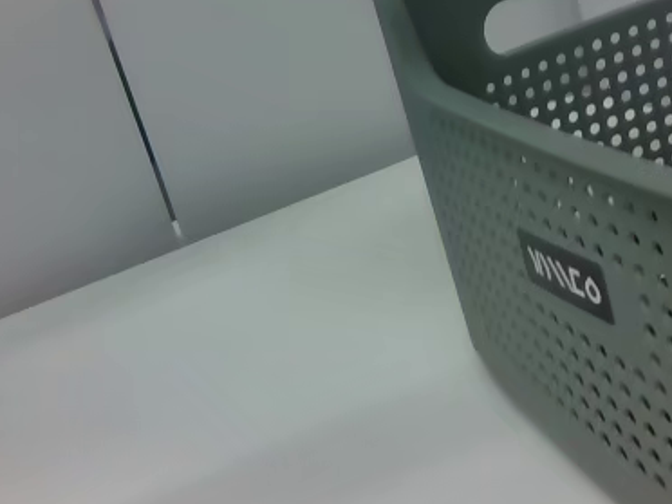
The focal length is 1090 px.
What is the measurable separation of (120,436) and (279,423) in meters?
0.09

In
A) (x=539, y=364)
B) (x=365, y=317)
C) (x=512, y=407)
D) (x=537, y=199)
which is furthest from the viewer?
(x=365, y=317)

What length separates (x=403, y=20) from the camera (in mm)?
431

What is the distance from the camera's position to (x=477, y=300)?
49.1 cm

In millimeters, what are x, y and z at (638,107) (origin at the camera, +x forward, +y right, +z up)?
(569, 156, 75)

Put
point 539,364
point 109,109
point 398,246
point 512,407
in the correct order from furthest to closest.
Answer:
point 109,109 > point 398,246 > point 512,407 > point 539,364

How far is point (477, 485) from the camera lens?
46.3cm

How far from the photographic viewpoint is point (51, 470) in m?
0.57

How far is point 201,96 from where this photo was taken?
823 millimetres

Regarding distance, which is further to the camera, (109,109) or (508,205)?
(109,109)

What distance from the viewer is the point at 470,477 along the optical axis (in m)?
0.47

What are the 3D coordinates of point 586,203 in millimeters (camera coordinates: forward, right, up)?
(340, 77, 15)

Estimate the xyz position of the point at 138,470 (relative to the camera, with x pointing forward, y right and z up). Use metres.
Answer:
(0.544, -0.098, -0.108)

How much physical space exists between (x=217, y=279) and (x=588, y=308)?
392 mm

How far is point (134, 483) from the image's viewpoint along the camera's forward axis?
535 mm

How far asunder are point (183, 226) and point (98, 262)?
0.233ft

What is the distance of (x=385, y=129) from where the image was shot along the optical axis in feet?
2.86

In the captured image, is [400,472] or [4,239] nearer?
[400,472]

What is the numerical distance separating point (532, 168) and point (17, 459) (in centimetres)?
35.0

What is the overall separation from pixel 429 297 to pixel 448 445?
145 millimetres

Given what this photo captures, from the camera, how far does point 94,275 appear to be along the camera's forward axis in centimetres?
83.5

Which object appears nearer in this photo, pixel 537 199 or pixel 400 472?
pixel 537 199

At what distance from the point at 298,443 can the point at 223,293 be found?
0.20 meters
